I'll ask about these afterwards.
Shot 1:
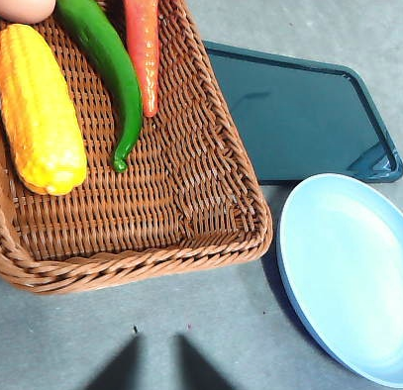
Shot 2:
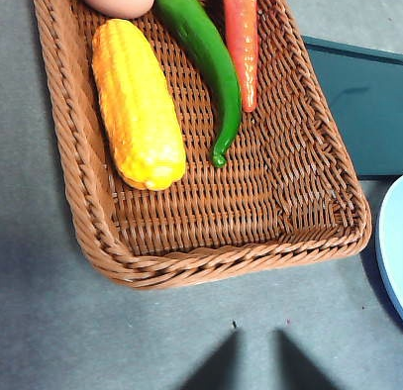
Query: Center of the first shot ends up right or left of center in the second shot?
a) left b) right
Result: b)
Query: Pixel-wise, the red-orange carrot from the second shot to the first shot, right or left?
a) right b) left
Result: b)
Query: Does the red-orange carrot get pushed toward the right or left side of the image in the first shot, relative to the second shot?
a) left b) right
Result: a)
